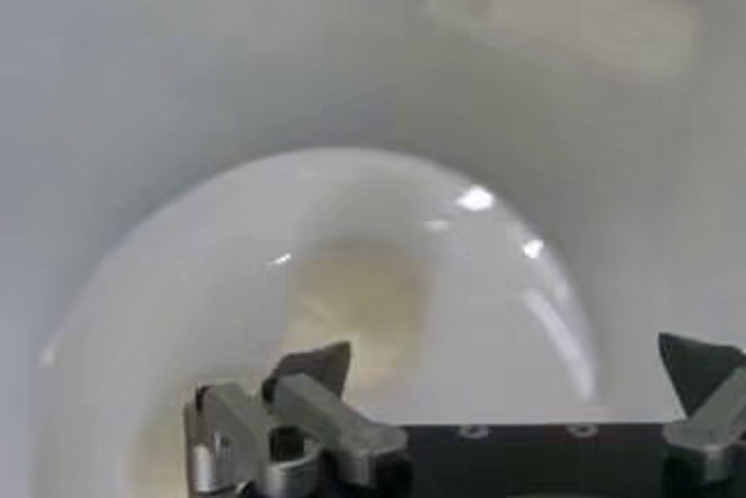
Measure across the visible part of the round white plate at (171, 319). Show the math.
Real size ≈ 28.9 cm
Opposite edges: (35, 460), (536, 238)
Size in pixels = √((536 − 35)² + (460 − 238)²) = 548 px
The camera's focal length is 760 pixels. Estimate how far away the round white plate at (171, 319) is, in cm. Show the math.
Distance from the camera = focal length × real size ÷ size in pixels = 760 × 28.9 ÷ 548 = 40.1 cm
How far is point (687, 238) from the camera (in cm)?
51.4
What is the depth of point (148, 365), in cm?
40.2
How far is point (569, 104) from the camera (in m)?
0.479
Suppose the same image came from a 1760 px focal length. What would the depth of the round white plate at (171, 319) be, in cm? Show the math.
Distance from the camera = focal length × real size ÷ size in pixels = 1760 × 28.9 ÷ 548 = 92.8 cm
